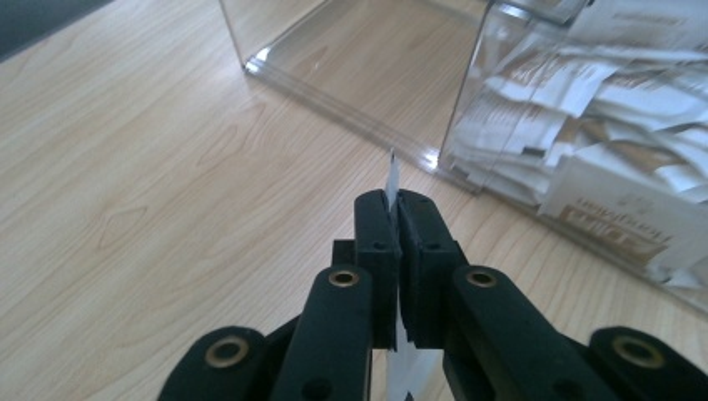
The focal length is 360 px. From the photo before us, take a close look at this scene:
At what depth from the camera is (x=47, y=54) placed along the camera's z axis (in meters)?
0.271

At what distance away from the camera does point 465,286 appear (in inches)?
2.75

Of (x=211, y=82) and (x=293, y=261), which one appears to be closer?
(x=293, y=261)

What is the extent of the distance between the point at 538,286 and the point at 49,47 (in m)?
0.374

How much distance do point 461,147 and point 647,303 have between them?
0.391 ft

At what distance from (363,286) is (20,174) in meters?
0.251

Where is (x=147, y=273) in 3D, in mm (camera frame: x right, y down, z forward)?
(-106, 37, 186)

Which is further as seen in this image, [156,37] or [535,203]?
[156,37]

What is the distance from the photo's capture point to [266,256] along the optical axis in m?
0.191

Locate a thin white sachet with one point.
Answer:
[393,174]

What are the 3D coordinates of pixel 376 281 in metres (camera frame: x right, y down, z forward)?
(0.005, 0.018, 0.080)

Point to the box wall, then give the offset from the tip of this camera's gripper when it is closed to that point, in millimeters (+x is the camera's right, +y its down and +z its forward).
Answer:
(351,107), offset (-11, -69, 128)

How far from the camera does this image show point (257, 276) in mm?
185

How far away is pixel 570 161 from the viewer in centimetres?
15.7

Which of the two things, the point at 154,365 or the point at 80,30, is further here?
the point at 80,30

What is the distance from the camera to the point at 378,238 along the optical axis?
8.5 centimetres

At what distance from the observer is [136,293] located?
0.592ft

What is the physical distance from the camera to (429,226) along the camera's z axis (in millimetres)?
88

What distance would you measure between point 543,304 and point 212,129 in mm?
217
